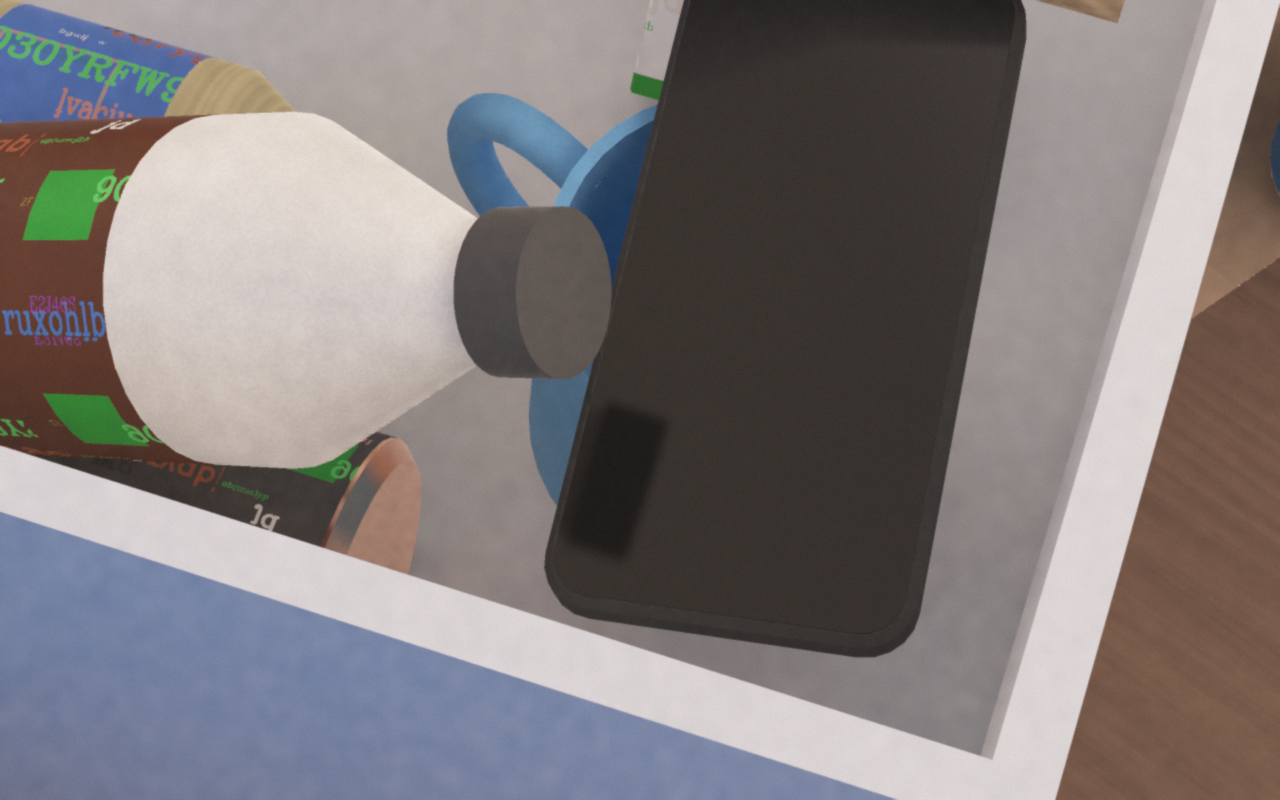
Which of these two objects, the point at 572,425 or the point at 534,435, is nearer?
the point at 572,425

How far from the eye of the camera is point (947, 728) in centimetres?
61.7

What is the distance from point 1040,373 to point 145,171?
0.879ft

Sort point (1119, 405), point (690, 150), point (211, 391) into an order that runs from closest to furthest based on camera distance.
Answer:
point (1119, 405) → point (211, 391) → point (690, 150)

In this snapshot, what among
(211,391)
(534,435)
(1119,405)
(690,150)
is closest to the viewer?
(1119,405)

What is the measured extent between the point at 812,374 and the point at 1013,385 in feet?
0.594

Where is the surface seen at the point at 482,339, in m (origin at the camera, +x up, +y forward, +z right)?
(0.010, 0.449, -0.027)

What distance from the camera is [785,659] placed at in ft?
2.050

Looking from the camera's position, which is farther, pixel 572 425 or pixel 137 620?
pixel 572 425

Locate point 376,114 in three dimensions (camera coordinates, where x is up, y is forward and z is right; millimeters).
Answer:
(75, 694, -70)

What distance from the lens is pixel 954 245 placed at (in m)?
0.493

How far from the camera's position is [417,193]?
0.466 meters

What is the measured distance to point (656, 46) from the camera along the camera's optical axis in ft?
2.197

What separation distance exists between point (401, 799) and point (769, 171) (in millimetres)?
139

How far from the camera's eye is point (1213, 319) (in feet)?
2.192

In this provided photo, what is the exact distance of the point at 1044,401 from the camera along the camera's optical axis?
2.148 feet

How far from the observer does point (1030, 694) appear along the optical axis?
391 mm

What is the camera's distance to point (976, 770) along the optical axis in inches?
15.19

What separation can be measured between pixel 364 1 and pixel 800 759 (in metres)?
0.374

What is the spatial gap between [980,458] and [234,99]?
20.3cm

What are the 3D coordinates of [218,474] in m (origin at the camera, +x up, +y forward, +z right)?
(-0.016, 0.567, -0.091)

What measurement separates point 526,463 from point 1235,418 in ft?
0.581
